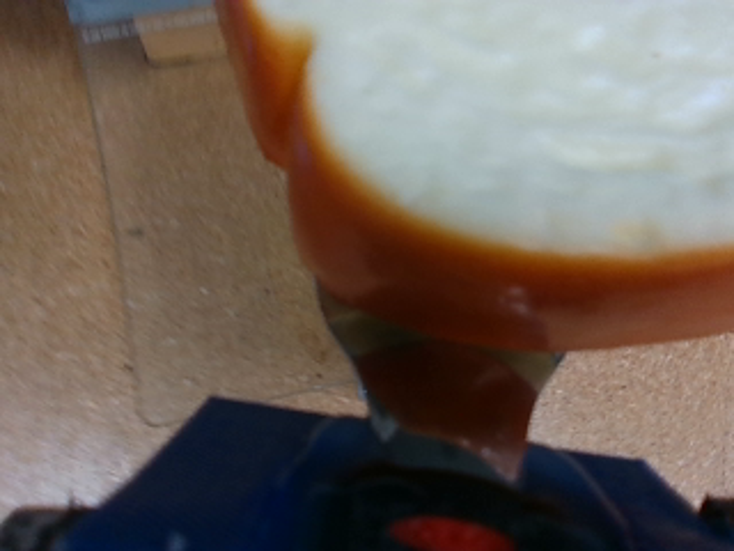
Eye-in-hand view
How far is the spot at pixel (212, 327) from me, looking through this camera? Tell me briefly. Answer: The spot at pixel (212, 327) sits 0.30 metres from the camera.
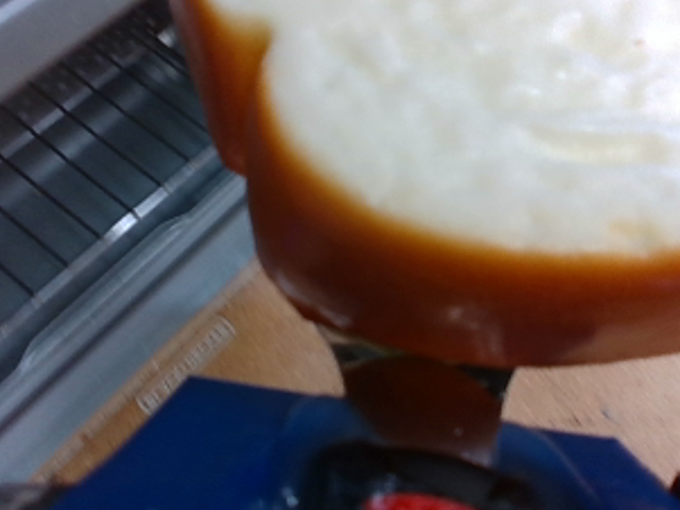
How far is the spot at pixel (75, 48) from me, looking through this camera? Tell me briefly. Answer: The spot at pixel (75, 48) sits 0.24 metres from the camera.
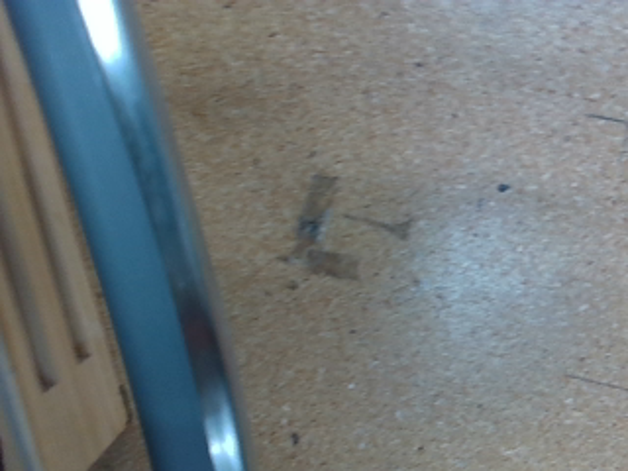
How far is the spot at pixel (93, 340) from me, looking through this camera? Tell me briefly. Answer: The spot at pixel (93, 340) sits 0.28 metres from the camera.
